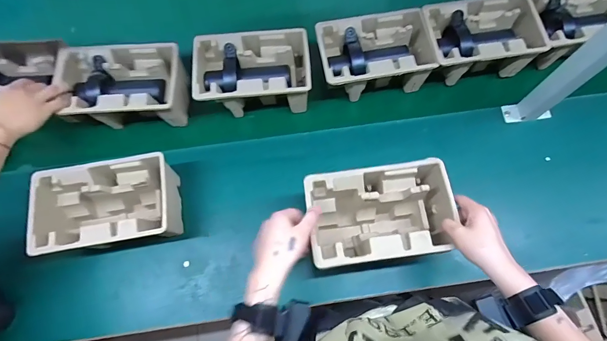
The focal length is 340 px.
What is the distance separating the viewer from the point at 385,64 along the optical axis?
2.100 ft

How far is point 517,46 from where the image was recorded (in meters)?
0.64

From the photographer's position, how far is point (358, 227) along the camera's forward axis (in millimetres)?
606

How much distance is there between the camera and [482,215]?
0.45 m

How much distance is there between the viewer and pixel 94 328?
659 mm

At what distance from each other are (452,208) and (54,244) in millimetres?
636

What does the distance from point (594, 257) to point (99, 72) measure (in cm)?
187.7

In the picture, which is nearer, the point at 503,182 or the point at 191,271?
the point at 191,271

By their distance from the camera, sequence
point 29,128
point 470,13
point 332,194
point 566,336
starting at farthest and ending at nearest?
1. point 470,13
2. point 29,128
3. point 332,194
4. point 566,336

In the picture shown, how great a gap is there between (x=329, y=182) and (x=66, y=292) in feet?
1.79

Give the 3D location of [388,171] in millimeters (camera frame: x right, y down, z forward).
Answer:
(137, 1, 535)

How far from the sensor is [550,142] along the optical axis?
4.009ft

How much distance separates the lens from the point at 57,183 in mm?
599

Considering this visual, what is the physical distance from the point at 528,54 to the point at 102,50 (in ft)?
2.75

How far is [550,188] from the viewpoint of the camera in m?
1.38

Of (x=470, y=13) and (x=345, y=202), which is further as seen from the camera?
(x=470, y=13)

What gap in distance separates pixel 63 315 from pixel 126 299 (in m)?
0.12

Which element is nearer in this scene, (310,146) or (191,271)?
(191,271)

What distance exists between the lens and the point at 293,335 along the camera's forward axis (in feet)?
1.38

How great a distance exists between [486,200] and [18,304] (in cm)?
169.7

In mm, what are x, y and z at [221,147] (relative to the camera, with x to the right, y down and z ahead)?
(-159, -44, 662)

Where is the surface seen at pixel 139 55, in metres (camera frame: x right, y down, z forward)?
(-0.338, -0.238, 0.714)

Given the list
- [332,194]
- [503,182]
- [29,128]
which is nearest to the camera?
[332,194]
